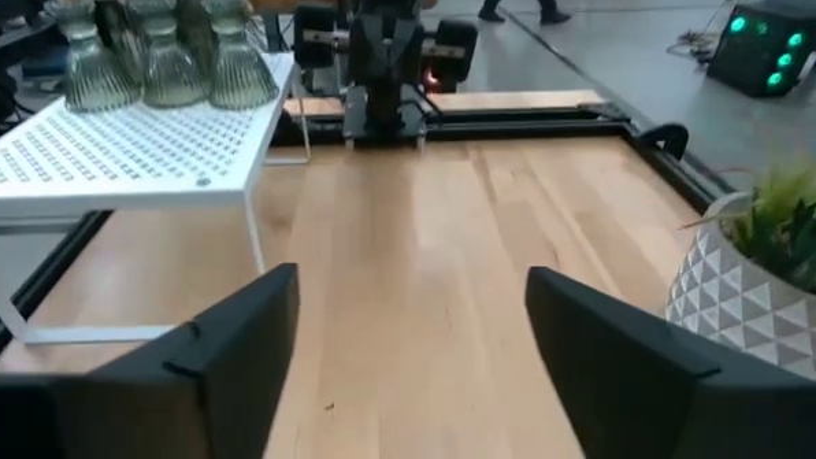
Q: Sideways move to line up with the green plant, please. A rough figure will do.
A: 9 inches right
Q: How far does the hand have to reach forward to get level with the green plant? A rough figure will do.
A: 6 inches
